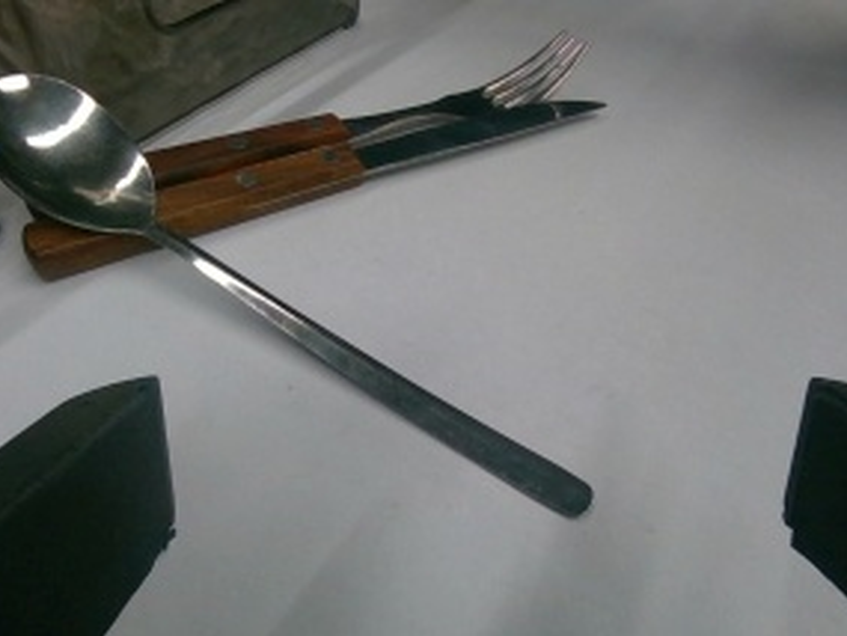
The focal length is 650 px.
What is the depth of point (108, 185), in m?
0.171
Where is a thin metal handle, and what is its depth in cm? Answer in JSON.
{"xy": [539, 479], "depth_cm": 14.7}
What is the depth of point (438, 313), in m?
0.178
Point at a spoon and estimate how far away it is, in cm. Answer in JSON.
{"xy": [57, 150], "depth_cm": 16.5}
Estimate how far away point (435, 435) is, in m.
0.153
